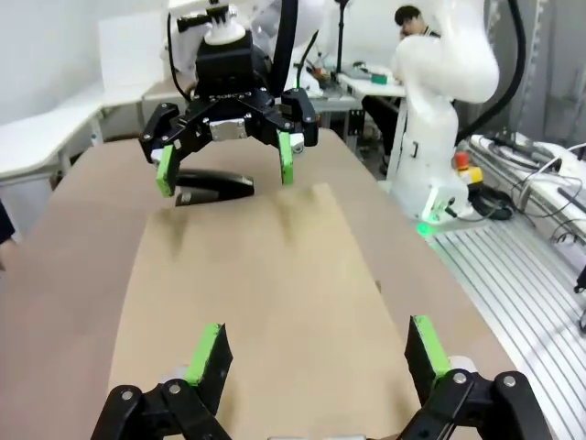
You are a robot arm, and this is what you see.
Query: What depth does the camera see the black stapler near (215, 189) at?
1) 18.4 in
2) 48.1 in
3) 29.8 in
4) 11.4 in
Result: 1
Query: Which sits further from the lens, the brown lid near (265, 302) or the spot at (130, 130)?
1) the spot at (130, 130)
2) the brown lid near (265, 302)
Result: 1
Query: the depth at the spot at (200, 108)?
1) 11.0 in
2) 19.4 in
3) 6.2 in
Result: 1
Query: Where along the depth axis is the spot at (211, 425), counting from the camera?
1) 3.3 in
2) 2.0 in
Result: 1
